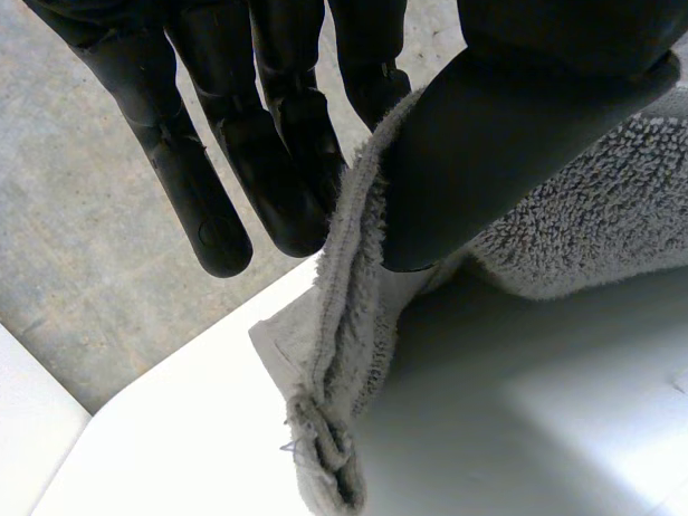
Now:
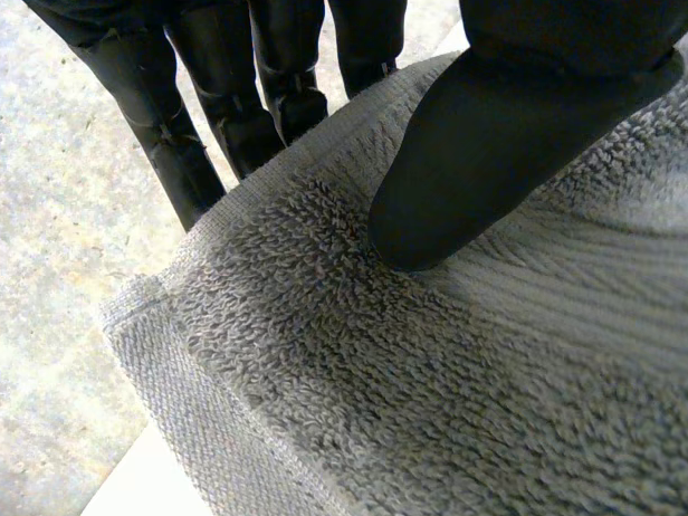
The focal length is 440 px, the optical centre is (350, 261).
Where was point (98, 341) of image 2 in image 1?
[170, 262]
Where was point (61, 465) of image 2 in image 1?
[114, 350]
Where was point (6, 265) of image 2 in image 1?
[122, 180]
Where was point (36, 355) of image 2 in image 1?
[122, 258]
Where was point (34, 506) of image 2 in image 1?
[85, 374]
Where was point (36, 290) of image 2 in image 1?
[137, 207]
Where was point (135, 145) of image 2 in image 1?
hidden
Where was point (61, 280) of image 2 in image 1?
[158, 205]
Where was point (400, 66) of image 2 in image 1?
hidden
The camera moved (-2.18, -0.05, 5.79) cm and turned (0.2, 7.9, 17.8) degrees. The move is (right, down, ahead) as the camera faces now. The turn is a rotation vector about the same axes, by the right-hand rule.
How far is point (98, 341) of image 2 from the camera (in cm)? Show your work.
Same point in image 1: (170, 262)
Lens distortion: small
Corrected for the turn = (170, 262) rotated by (-0.2, -7.9, -17.8) degrees = (105, 332)
Shift in y = 332 - 341 = -9 px, too small to triangulate
Depth ~ 49.4 cm
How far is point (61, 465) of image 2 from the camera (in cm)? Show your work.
Same point in image 1: (114, 350)
Lens distortion: small
Corrected for the turn = (114, 350) rotated by (-0.2, -7.9, -17.8) degrees = (74, 443)
Shift in y = 443 - 465 = -22 px
Pixels from centre = 443 - 261 = 182 px
Depth = (focal length * move down - pixels from centre * move ahead) / shift = (440 * (-0.05) - 182 * 5.79) / (-22) = (-22 - 1053.78) / (-22) = -1075.78 / (-22) = 48.9 cm
